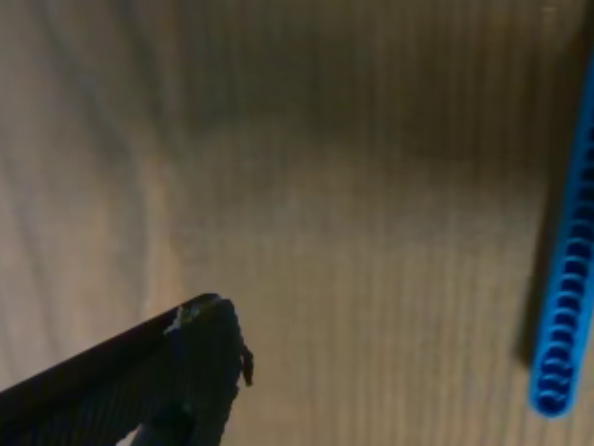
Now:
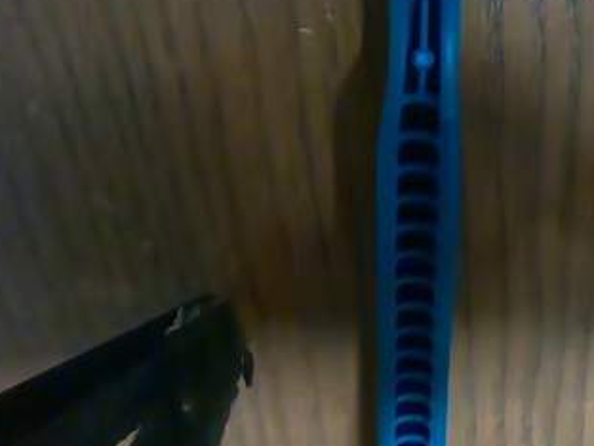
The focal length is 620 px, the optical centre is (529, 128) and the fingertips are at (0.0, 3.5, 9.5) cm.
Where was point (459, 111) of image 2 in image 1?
out of view
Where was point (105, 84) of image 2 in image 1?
[420, 34]
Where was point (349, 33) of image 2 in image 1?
[575, 14]
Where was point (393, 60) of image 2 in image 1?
out of view
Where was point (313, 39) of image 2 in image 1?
[551, 15]
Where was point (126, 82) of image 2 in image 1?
[433, 34]
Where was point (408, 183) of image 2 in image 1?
out of view
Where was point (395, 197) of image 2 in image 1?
[590, 121]
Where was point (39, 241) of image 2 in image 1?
[356, 129]
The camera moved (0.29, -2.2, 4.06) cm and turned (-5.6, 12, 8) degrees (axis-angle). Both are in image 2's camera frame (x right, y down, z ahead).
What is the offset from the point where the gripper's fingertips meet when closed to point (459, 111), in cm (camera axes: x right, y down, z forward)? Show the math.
Same point in image 1: out of view, so can't triangulate
Depth by eye ≈ 8.0 cm
Right of the camera = (x − centre x) × depth ÷ focal length = (459 − 529) × 8.0 ÷ 620 = -0.9 cm
Down from the camera = (y − centre y) × depth ÷ focal length = (111 − 128) × 8.0 ÷ 620 = -0.2 cm
Offset = (right, down, depth) − fingertips = (-0.9, -0.2, 8.0) − (0.0, 3.5, 9.5) = (-0.9, -3.7, -1.5) cm
Would the fingertips close on that exact spot? no
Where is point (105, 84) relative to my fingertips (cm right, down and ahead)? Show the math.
Same point in image 1: (420, 34)
Lens distortion: small
Corrected for the turn = (420, 34) rotated by (5.6, -12, -8) degrees = (258, -10)
Parallax in x = 258 − 105 = 153 px
Pixels from centre = 258 − 529 = -271 px
Depth = (focal length × move right − pixels from centre × move ahead) ÷ parallax = (620 × 0.29 − (-271) × 4.06) ÷ 153 = (179.8 − (-1100.26)) ÷ 153 = 1280.06 ÷ 153 = 8.4 cm
Right of the camera = (x − centre x) × depth ÷ focal length = (105 − 529) × 8.4 ÷ 620 = -5.7 cm
Down from the camera = (y − centre y) × depth ÷ focal length = (84 − 128) × 8.4 ÷ 620 = -0.6 cm
Offset = (right, down, depth) − fingertips = (-5.7, -0.6, 8.4) − (0.0, 3.5, 9.5) = (-5.7, -4.1, -1.1) cm
Would the fingertips close on that exact spot? no
